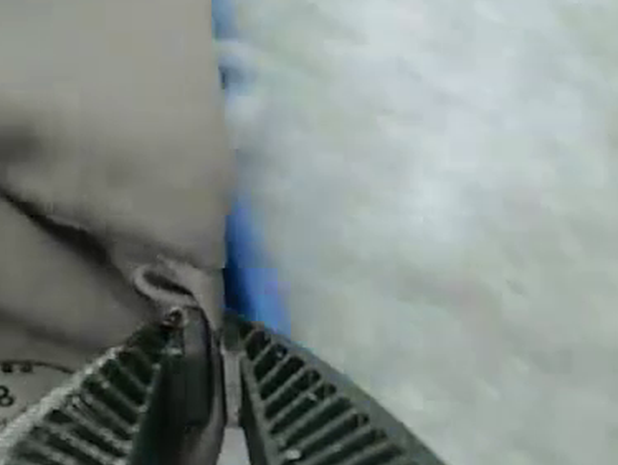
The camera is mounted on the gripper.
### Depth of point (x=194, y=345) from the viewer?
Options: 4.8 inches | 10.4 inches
4.8 inches

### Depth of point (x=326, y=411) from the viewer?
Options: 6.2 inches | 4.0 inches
4.0 inches

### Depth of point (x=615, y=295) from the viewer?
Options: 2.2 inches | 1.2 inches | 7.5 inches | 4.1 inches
7.5 inches

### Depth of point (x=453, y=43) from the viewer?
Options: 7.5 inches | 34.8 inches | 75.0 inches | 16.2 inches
7.5 inches

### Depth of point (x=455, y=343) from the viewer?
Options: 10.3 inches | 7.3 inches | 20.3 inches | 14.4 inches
7.3 inches

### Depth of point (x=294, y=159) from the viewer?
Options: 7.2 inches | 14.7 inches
7.2 inches

